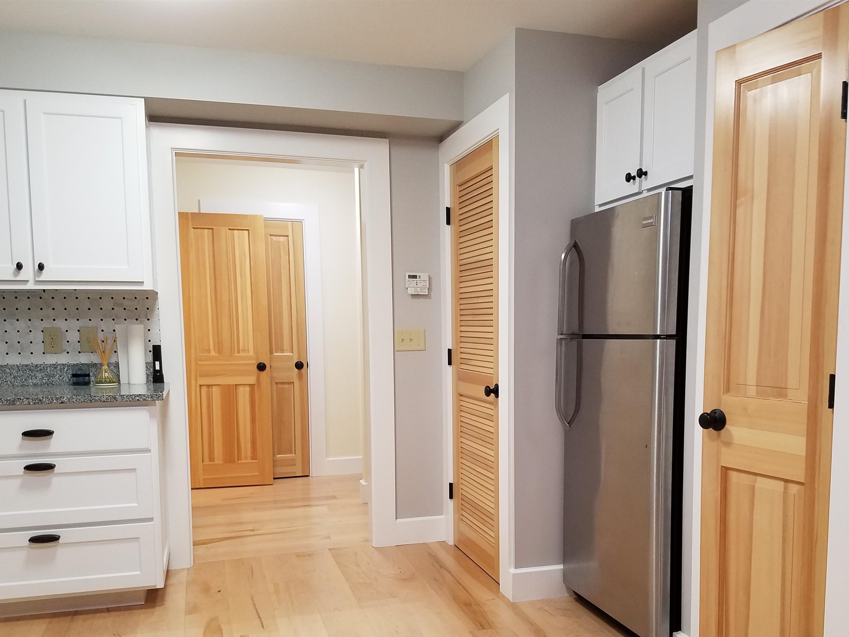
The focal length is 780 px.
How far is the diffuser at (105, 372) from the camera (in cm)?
363.5
